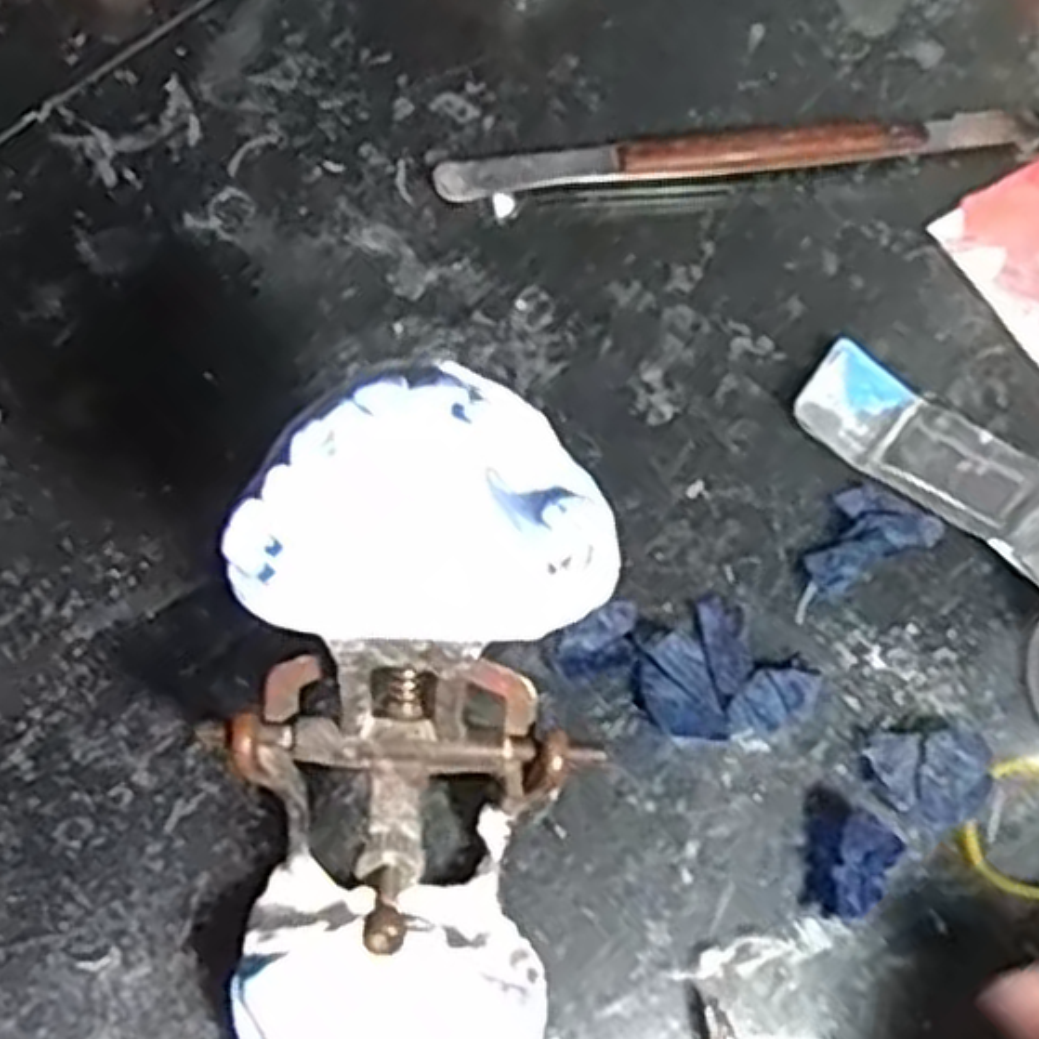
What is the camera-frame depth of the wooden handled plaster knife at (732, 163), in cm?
34.3
